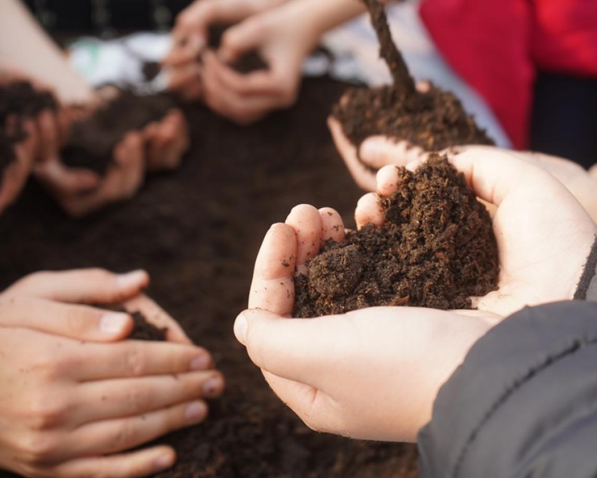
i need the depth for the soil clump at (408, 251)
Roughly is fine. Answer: The soil clump at (408, 251) sits about 38 centimetres away.
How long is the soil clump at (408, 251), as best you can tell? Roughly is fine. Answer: It's 9 centimetres long.
